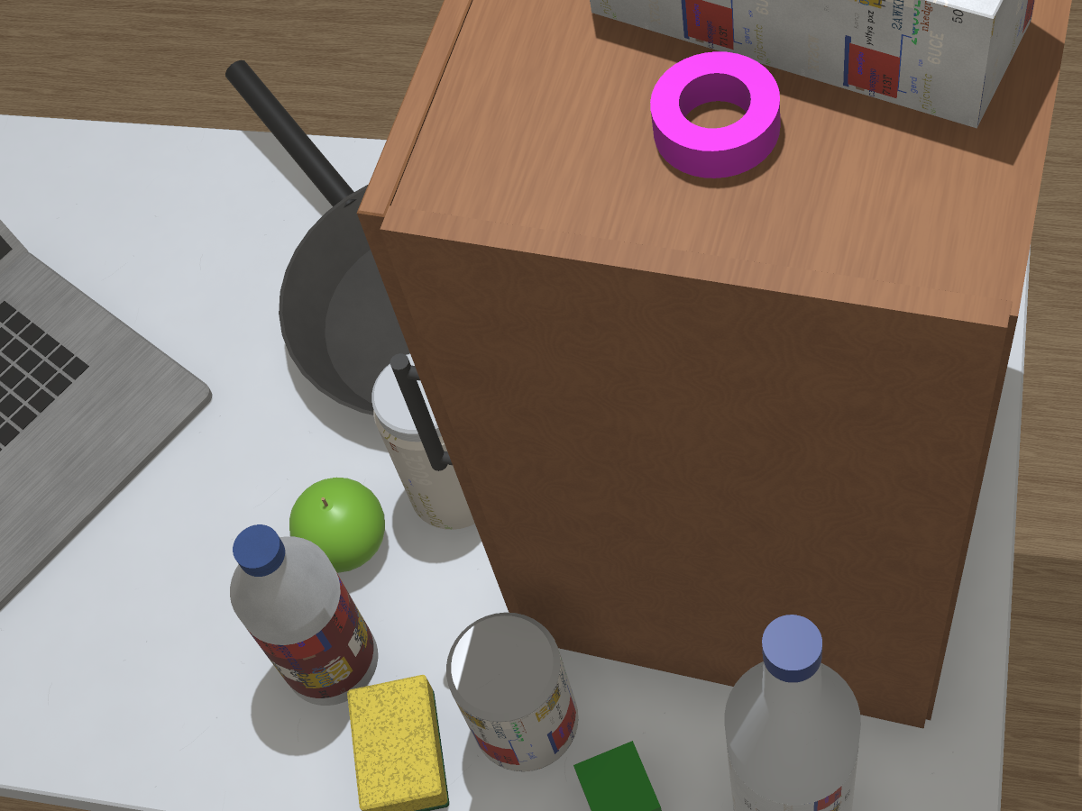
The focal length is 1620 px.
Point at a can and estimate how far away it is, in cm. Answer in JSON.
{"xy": [513, 691], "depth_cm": 102.3}
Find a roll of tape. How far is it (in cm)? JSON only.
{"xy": [722, 142], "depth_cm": 70.9}
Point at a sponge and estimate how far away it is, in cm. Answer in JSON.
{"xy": [398, 746], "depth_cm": 109.7}
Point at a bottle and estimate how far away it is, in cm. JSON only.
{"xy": [792, 726], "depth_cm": 86.5}
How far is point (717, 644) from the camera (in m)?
1.061
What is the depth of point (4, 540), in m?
1.245
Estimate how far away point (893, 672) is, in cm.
101.8
